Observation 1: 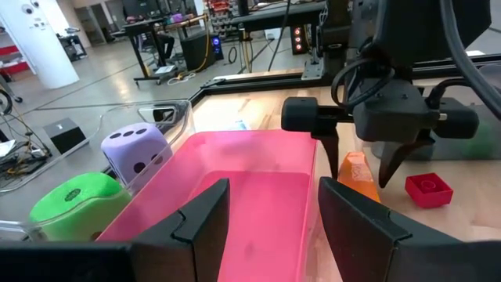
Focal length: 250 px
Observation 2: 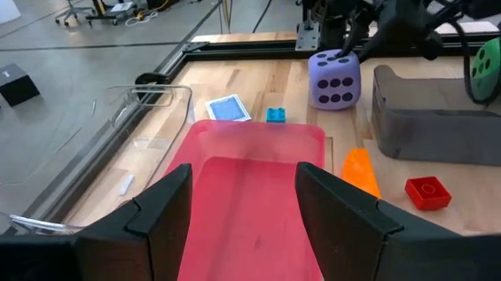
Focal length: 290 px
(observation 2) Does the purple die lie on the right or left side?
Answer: right
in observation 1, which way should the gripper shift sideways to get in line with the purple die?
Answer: left
